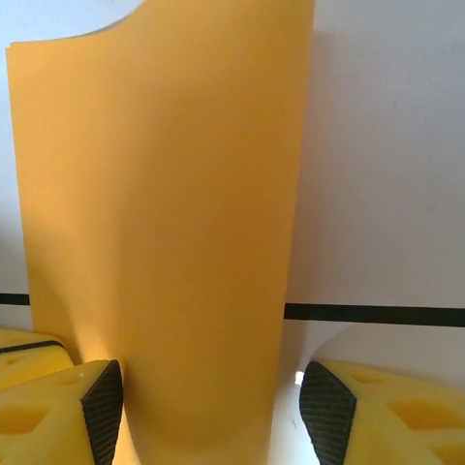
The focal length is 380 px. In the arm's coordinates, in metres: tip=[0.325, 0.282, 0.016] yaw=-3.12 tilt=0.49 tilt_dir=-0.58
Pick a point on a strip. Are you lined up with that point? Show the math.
Strip: pixel (403, 315)
Going straight down, the gripper lands at: (222, 371)
Offset right in the image ≈ 0.039 m
Offset up in the image ≈ 0.019 m
Image right, in the arm's axes = (cos(yaw), sin(yaw)) = (cos(-3.12), sin(-3.12)) = (-1.000, -0.022)
Image up, in the arm's axes = (-sin(yaw), cos(yaw)) = (0.022, -1.000)
Move = offset right · image right + offset up · image up = 0.039 · (-1.000, -0.022) + 0.019 · (0.022, -1.000) = (-0.039, -0.020) m
Goal = tip + move = (0.325, 0.282) + (-0.039, -0.020) = (0.286, 0.262) m
Distance to move = √((-0.039)² + (-0.020)²) = 0.044 m
Lined up (within 0.02 m)? 0.044 ≥ 0.02, so no
